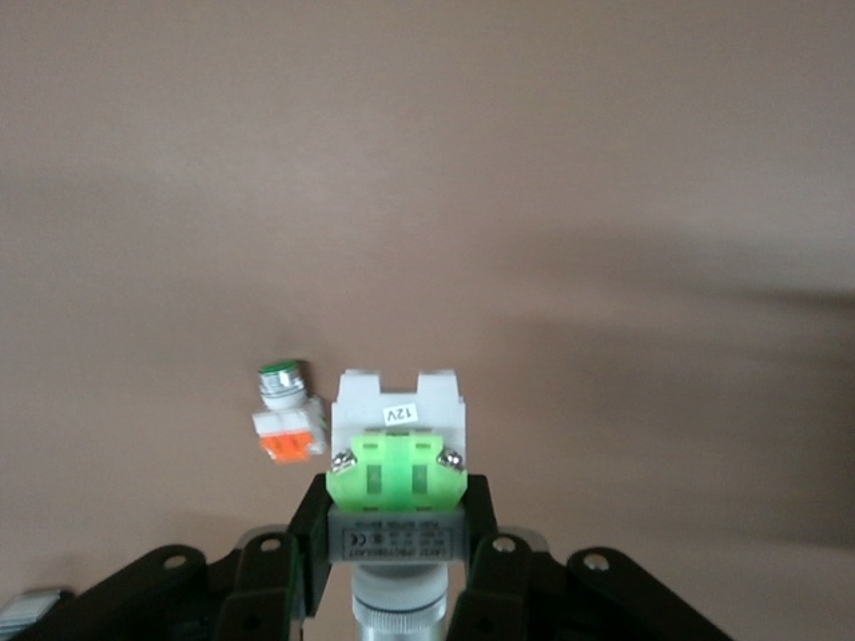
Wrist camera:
How long is the bright green block at <396, 474> from one end to the other?
A. 1.8 cm
B. 3.8 cm
C. 0.8 cm
B
Am I right that the bright green block at <396, 474> is wider than 4.6 cm?
A. Yes
B. No
B
depth from camera for the bright green block at <396, 474>
A. 3.2 cm
B. 6.8 cm
C. 14.3 cm
C
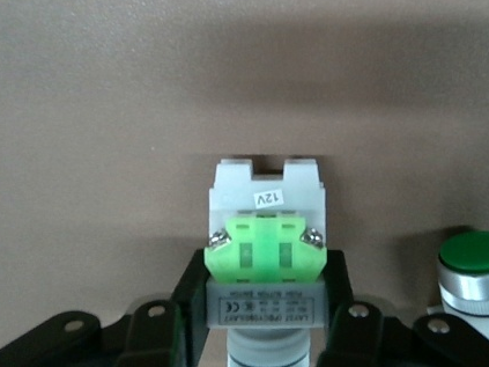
depth from camera for the bright green block at <265, 250>
A. 14.1 cm
B. 19.9 cm
A
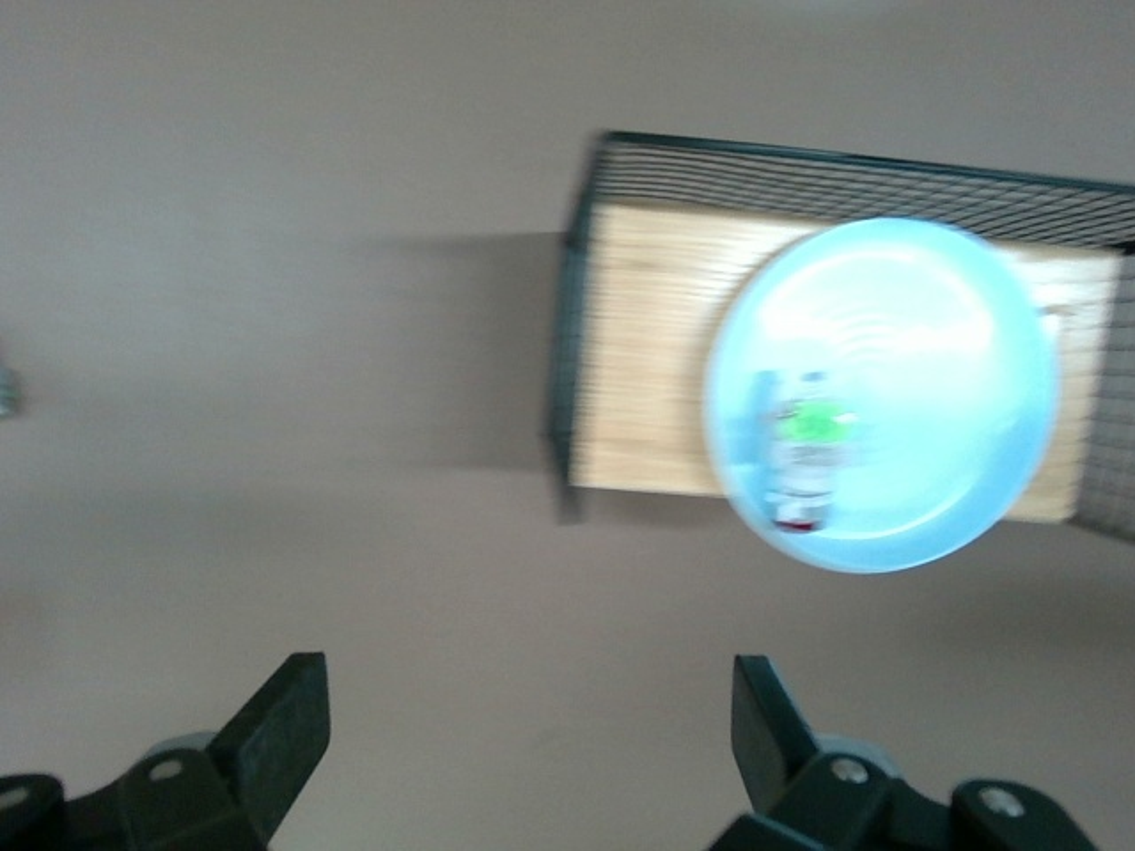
depth from camera for the plate at <880, 412>
A. 68.5 cm
B. 37.4 cm
C. 125.4 cm
D. 20.4 cm
B
